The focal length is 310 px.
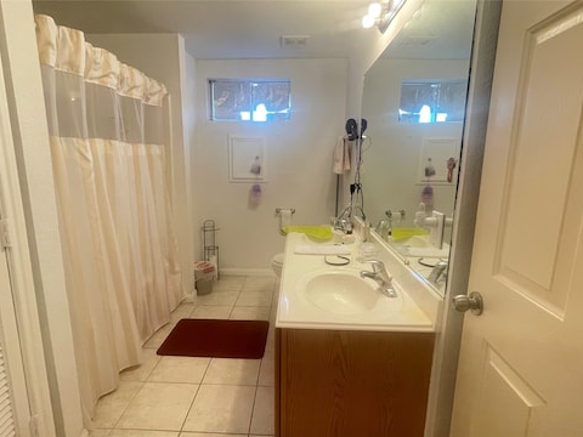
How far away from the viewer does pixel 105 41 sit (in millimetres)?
2415

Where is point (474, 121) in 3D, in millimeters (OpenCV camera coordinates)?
(535, -283, 906)

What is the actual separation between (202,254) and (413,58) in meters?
2.74

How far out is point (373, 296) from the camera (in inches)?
55.6

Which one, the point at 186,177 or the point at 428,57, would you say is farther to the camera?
the point at 186,177

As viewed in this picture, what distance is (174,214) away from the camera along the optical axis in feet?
8.71

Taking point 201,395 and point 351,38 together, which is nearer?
point 201,395

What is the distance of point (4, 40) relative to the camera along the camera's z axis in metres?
1.00

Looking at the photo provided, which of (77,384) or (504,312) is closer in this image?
(504,312)

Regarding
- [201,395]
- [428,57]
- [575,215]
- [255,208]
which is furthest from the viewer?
[255,208]

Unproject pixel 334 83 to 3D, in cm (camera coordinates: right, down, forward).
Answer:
(42, -133, 301)

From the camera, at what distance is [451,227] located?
1.08m

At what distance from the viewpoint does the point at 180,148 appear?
8.53 feet

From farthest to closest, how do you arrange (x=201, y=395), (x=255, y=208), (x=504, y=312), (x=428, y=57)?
(x=255, y=208)
(x=201, y=395)
(x=428, y=57)
(x=504, y=312)

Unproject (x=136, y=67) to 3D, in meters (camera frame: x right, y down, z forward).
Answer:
(-1.26, -1.23, 2.45)

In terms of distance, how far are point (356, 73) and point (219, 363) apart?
246 centimetres

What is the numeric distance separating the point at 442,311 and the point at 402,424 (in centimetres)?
47

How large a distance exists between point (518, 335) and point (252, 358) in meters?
1.69

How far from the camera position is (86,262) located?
5.04 feet

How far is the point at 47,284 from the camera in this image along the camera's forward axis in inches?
46.8

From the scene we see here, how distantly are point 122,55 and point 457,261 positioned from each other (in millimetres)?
2788

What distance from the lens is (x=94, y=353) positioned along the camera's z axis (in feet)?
5.28

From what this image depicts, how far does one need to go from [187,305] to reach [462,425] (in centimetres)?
236
